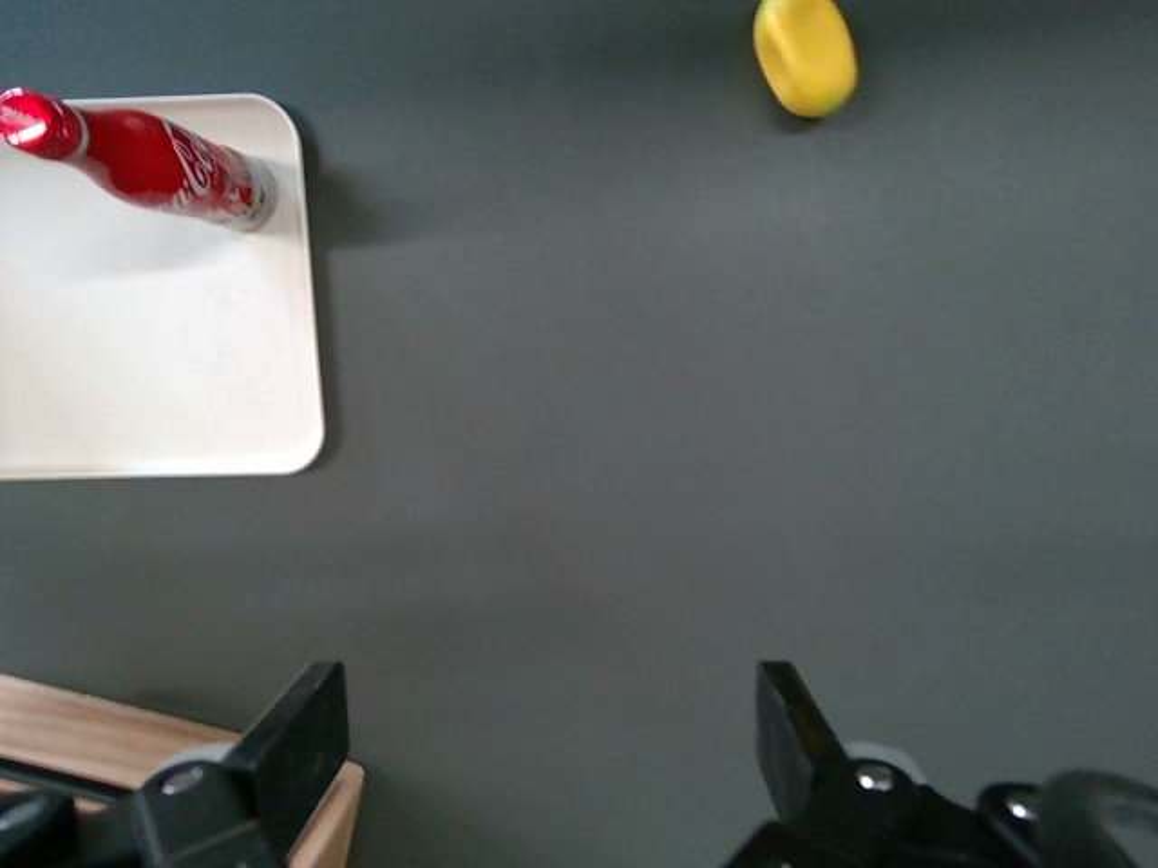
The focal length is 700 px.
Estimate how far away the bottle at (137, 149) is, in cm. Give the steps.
Real size ≈ 4.6 cm
Endpoints: (121, 198), (149, 114)
Size in pixels = √((149 - 121)² + (198 - 114)²) = 89 px
Distance from the camera = focal length · real size / size in pixels = 700 · 4.6 / 89 = 36.2 cm
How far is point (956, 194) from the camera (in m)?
0.482
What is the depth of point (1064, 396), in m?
0.502
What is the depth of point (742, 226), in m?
0.487
